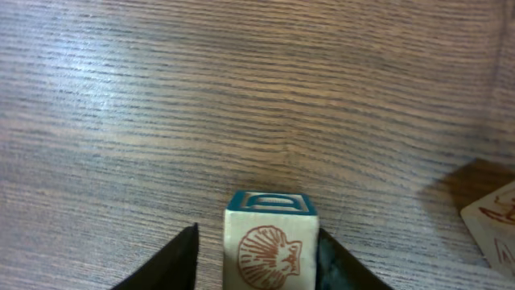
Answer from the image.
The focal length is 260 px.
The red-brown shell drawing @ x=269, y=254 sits 3 inches from the camera.
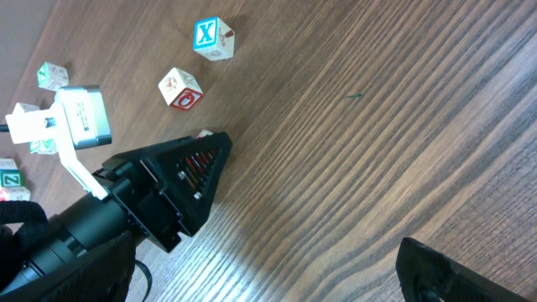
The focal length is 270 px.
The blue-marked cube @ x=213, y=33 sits 10 inches from the camera.
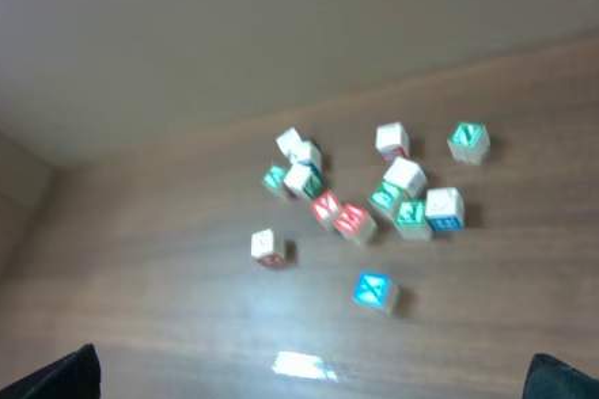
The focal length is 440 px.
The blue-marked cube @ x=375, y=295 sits 17 inches from the camera.
